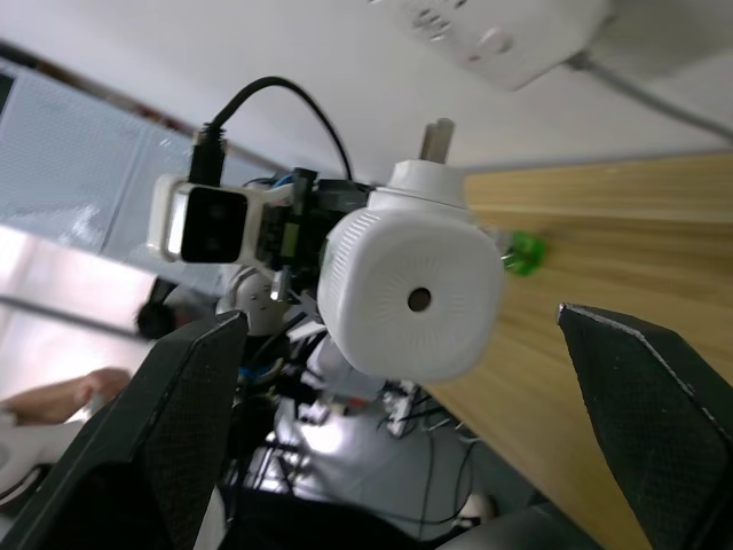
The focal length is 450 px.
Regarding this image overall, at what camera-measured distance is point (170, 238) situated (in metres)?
0.23

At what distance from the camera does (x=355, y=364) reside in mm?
135

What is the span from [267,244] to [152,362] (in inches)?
7.55

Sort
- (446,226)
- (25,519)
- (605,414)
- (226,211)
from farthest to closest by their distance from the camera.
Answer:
(226,211)
(446,226)
(605,414)
(25,519)

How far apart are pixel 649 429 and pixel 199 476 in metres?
0.07

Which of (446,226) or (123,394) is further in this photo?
(446,226)

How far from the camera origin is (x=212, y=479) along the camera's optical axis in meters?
0.08

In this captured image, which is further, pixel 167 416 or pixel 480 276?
pixel 480 276

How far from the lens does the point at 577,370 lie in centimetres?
9.7

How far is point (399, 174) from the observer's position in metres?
0.15

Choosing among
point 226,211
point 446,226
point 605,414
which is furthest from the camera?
point 226,211

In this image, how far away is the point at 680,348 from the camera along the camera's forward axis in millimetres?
73

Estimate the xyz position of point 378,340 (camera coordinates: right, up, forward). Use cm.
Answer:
(0.4, -2.0, 13.3)

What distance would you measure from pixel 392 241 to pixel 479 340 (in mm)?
42

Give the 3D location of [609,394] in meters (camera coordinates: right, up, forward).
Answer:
(0.045, -0.023, 0.082)

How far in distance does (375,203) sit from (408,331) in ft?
0.14

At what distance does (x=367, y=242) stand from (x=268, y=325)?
0.29 metres

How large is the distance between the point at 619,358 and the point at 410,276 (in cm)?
6.2

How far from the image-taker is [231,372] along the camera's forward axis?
9.1 cm

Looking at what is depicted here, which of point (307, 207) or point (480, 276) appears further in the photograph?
point (307, 207)

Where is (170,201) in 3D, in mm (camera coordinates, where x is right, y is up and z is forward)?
(-100, 36, 228)

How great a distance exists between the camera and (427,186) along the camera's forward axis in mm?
144

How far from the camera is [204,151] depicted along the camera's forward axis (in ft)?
0.79
